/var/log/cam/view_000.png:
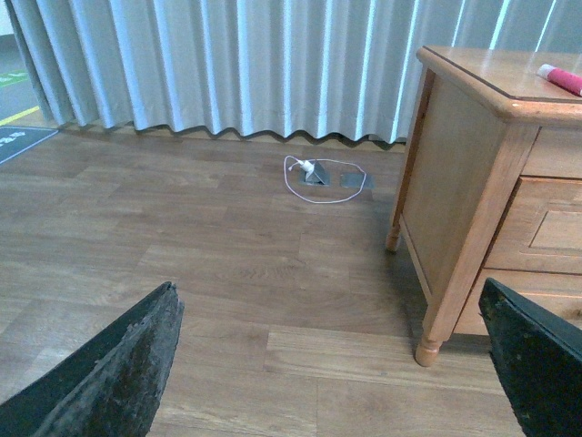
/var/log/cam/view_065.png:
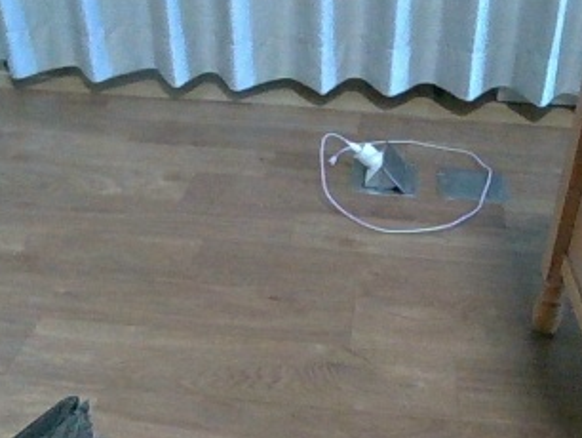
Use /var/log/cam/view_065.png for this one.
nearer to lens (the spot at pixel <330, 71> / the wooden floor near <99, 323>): the wooden floor near <99, 323>
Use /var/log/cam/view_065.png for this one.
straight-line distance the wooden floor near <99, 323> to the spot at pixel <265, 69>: 86 cm
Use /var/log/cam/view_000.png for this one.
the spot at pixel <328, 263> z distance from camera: 98 cm
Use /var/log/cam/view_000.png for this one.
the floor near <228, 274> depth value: 93 cm
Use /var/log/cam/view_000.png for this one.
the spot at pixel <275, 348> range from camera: 74 cm
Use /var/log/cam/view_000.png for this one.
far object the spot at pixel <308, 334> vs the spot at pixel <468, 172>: the spot at pixel <308, 334>
